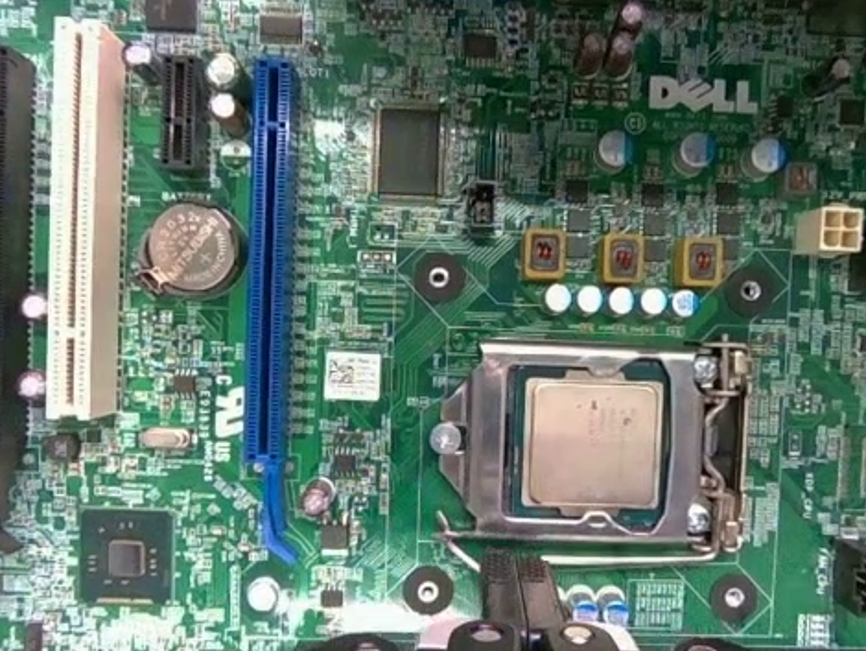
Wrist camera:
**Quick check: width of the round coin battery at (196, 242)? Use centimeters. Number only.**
2.3

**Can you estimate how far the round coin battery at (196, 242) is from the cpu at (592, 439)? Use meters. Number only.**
0.102

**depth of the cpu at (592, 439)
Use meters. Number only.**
0.171

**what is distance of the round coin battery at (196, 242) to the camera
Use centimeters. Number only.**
16.5

